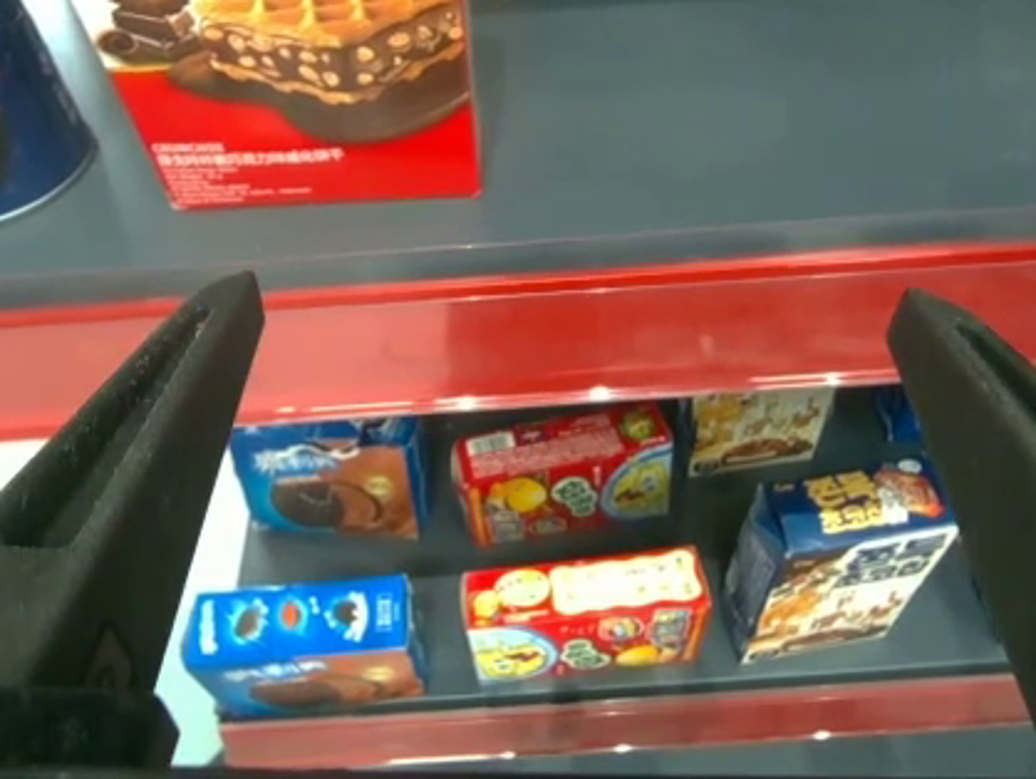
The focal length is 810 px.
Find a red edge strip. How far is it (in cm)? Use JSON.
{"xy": [965, 703], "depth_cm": 55.8}
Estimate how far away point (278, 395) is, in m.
0.237
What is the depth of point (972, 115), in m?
0.257
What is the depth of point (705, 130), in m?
0.256
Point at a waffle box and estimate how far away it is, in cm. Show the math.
Pixel: (271, 11)
Opposite edges: (99, 56), (468, 40)
Span in the image = √((468 − 99)² + (56 − 40)²) = 369 px
Real span ≈ 9.4 cm
Distance = focal length × real span / span in the image = 810 × 9.4 / 369 = 20.6 cm
